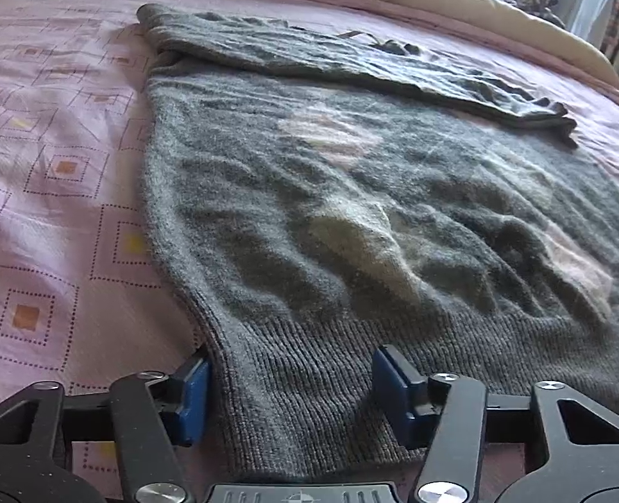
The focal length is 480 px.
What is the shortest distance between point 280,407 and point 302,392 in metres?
0.01

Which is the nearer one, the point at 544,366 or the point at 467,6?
the point at 544,366

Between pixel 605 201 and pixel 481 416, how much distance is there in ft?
1.05

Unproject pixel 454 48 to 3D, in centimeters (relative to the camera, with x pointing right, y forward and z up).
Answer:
(24.1, 71.2, 33.4)

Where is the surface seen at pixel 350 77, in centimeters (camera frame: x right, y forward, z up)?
(3.2, 35.4, 13.5)

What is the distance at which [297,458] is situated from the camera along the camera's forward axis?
122 mm

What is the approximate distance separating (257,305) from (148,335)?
4.0cm

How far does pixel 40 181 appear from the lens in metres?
0.18

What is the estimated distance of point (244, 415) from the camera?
0.12m

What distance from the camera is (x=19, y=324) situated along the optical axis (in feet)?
0.44

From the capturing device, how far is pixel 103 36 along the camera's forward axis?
1.179 feet

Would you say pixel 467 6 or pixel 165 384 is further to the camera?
pixel 467 6

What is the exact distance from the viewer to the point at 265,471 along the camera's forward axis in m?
0.11

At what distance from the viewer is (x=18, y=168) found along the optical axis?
18.8 cm

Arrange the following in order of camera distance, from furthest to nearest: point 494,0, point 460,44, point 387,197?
1. point 494,0
2. point 460,44
3. point 387,197

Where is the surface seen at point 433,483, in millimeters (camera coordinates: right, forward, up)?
(19, 65, -35)

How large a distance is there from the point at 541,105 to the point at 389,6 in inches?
19.03

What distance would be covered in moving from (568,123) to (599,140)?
122mm

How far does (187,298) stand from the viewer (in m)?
0.15

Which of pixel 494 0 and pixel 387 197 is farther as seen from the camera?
pixel 494 0

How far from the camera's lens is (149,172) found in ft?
0.64

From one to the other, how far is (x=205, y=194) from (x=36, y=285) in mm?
85

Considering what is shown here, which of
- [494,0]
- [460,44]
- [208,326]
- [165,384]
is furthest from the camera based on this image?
[494,0]
